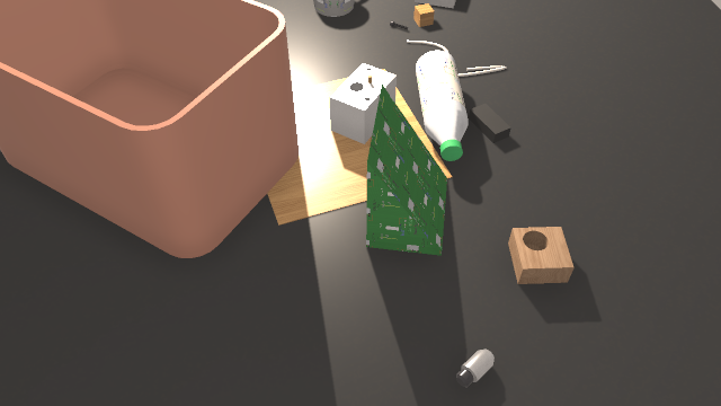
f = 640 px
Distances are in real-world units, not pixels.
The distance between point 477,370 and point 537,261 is 16.3 cm.
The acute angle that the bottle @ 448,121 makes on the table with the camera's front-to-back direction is 2 degrees.
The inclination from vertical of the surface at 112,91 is 90 degrees.
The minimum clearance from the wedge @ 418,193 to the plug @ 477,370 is 14.2 cm.
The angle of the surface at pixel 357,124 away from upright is 0 degrees.
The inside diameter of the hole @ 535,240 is 3.1 cm.
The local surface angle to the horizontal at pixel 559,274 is 90 degrees.
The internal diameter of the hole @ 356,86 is 2.0 cm.
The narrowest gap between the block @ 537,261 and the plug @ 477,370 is 11.0 cm.
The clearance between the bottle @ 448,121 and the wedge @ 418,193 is 1.5 cm.
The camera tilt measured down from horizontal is 49 degrees.
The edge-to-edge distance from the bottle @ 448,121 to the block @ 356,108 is 3.6 cm.
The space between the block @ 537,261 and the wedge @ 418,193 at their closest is 8.4 cm.
